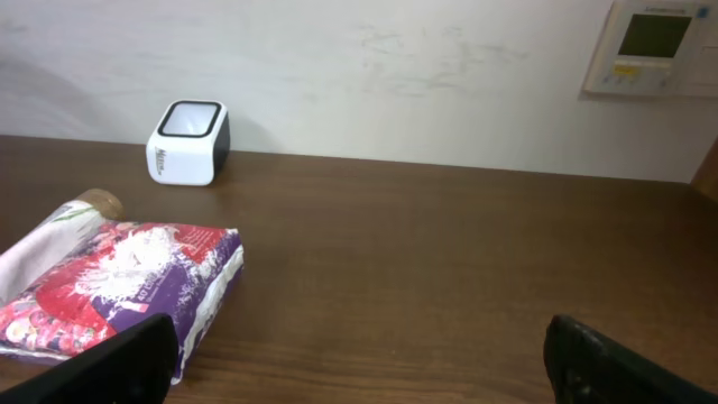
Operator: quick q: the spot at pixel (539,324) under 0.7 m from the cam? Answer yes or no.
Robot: Yes.
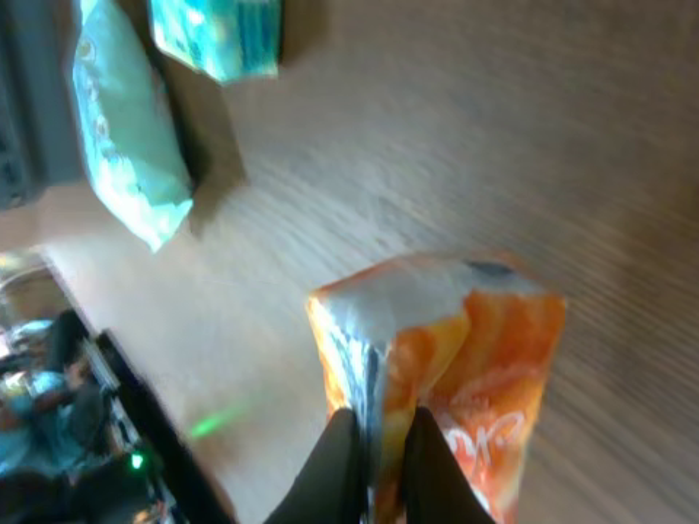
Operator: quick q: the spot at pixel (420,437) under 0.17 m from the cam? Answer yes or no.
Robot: Yes.
